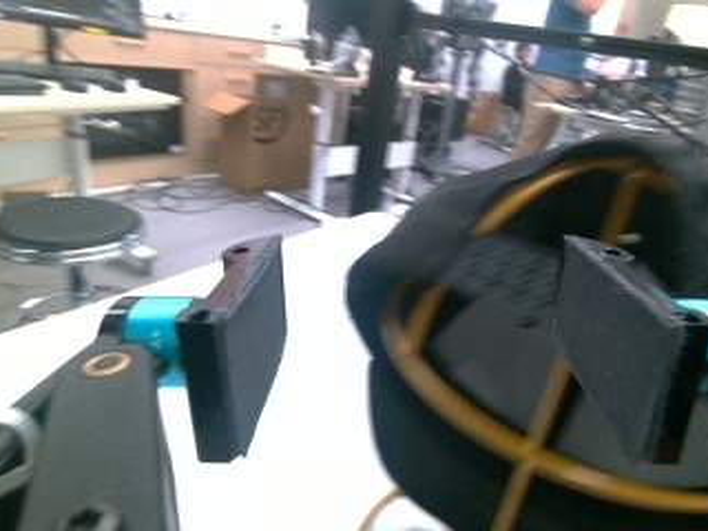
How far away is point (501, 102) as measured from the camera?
4964mm

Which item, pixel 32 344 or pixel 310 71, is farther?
pixel 310 71

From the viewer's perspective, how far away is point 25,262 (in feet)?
3.40

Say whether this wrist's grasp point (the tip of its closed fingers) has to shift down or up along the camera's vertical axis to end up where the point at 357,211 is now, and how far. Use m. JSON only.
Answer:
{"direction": "up", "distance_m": 0.193}

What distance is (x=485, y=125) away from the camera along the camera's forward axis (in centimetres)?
507.8

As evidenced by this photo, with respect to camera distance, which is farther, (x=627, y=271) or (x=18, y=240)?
(x=18, y=240)

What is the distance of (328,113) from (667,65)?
5.015 ft

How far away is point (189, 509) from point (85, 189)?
1770 millimetres

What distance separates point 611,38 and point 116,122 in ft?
7.45

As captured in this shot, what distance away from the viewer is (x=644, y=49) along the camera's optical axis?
981 mm

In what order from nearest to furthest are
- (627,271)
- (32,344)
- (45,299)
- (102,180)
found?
(627,271) → (32,344) → (45,299) → (102,180)

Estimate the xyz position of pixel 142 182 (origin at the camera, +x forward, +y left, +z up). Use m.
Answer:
(2.626, 1.130, 0.445)

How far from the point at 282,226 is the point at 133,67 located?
1081mm

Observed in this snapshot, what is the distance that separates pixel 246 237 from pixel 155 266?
453mm

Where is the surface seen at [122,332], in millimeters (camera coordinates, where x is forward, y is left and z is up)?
(82, 39, -11)

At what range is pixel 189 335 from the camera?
75mm

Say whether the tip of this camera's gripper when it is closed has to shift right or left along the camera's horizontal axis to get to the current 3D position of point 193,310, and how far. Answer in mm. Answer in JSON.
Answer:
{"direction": "left", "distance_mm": 41}

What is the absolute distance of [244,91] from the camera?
9.348 ft

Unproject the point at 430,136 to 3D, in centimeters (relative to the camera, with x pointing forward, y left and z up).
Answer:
(367.1, -58.8, 99.7)

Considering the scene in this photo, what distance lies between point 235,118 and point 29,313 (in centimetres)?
156.3

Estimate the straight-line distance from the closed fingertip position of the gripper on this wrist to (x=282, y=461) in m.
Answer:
0.27

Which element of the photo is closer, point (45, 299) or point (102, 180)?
point (45, 299)

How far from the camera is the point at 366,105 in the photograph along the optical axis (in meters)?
1.48

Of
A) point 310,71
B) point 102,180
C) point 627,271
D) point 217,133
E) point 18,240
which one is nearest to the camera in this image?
point 627,271

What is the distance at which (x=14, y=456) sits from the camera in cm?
6.5

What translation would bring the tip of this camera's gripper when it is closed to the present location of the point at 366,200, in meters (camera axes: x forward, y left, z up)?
(1.505, -0.026, 0.227)

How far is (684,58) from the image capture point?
943 millimetres
